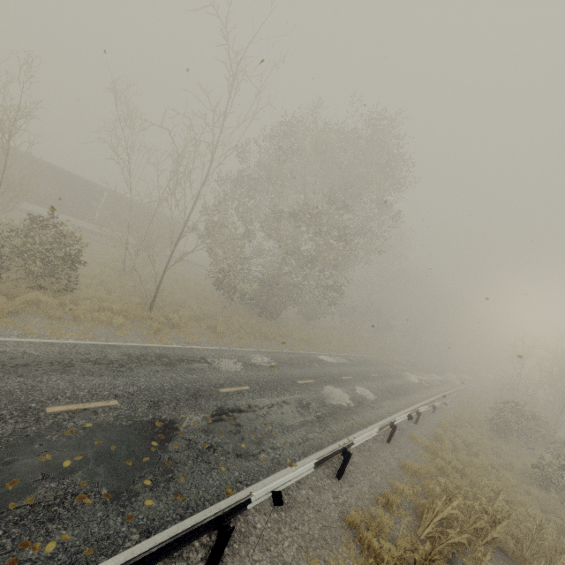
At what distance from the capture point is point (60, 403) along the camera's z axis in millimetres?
6680

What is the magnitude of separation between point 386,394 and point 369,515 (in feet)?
41.3

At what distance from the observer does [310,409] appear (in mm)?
11977

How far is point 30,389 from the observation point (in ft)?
22.0

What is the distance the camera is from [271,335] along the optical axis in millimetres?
20734

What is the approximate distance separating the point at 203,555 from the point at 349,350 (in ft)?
86.2

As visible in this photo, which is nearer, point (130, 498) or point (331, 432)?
point (130, 498)

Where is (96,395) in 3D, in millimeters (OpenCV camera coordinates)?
(-4892, 2963, 7438)

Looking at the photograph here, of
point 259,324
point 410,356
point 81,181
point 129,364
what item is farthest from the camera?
point 410,356

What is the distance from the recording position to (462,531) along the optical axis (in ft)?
27.2

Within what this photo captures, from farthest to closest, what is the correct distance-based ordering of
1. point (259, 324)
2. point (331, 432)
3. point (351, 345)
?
1. point (351, 345)
2. point (259, 324)
3. point (331, 432)

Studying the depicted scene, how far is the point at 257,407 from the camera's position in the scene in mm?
10258

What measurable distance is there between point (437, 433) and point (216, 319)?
48.2 feet

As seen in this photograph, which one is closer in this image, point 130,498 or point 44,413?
point 130,498

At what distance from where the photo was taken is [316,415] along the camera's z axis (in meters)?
11.7

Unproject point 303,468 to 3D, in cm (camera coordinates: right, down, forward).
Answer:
(51, 456, 693)

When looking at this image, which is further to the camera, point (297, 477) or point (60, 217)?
point (60, 217)

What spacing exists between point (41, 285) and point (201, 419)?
403 inches

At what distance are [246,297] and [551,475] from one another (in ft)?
66.3

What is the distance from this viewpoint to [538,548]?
8.95 metres

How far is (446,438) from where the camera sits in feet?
49.7

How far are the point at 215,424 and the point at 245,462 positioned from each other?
4.77 feet

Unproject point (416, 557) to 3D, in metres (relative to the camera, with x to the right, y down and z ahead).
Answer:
(2.72, 5.59, 5.74)
